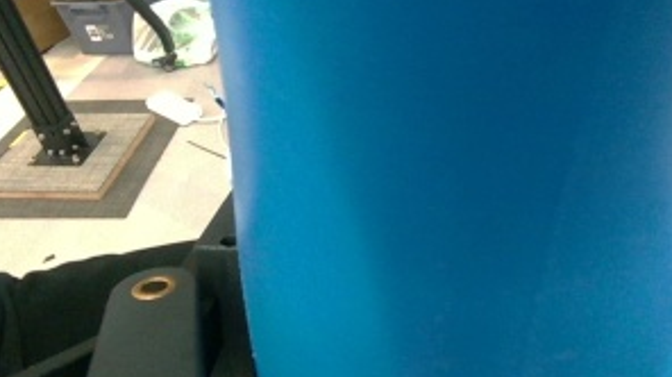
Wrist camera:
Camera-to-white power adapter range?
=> 1.957 m
